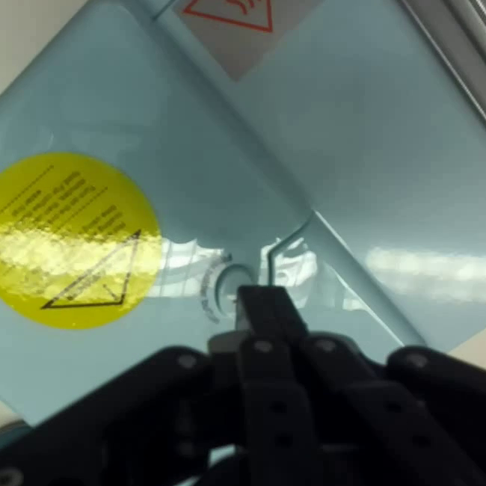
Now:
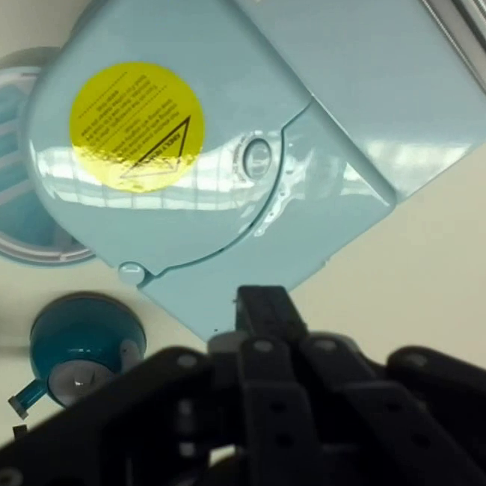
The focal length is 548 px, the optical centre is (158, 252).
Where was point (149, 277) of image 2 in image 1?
hidden
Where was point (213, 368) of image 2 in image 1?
on the gripper
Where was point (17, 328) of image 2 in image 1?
out of view
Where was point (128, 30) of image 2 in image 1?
[56, 110]
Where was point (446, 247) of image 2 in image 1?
hidden
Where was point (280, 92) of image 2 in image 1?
[267, 203]
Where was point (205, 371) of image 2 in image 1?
on the gripper
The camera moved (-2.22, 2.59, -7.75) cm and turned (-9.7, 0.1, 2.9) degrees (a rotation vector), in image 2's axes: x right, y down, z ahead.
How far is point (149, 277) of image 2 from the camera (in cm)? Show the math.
In image 1: hidden, so can't triangulate
Depth by eye: about 31.0 cm
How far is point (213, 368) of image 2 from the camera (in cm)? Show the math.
In image 1: it moves with the camera, so can't triangulate
Depth by eye: about 12.4 cm
